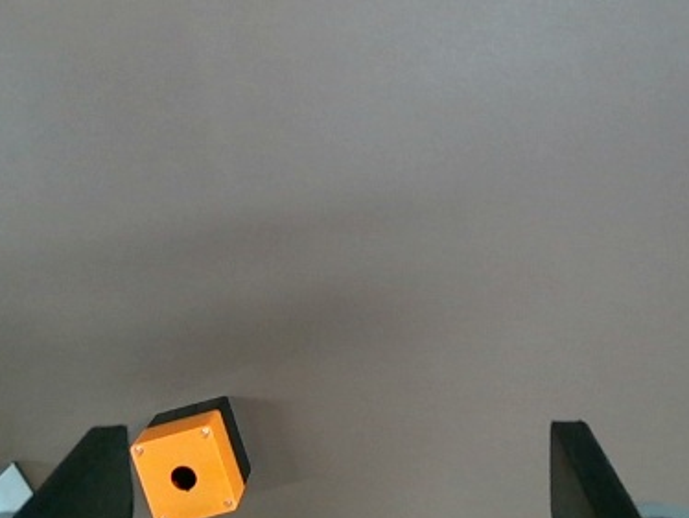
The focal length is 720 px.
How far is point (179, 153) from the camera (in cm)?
62.6
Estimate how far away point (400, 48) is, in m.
0.61
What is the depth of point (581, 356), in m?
0.64
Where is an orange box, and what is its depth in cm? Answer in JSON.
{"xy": [188, 458], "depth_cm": 59.1}
